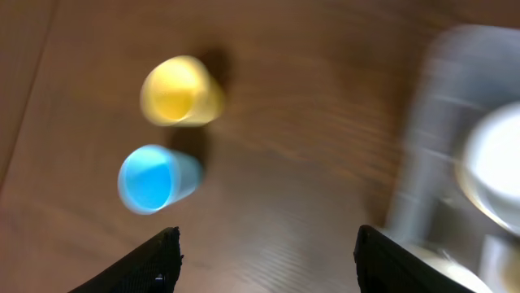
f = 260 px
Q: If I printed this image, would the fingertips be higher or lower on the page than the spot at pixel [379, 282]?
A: higher
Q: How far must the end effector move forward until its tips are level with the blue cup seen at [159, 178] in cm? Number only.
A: 23.7
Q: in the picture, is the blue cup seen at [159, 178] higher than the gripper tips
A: yes
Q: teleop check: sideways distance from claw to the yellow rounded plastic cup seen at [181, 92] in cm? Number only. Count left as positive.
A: +11.1
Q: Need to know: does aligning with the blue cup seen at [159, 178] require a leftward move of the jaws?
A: yes
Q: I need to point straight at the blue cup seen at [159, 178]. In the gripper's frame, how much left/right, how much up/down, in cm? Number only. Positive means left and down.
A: (+14.1, +12.8)
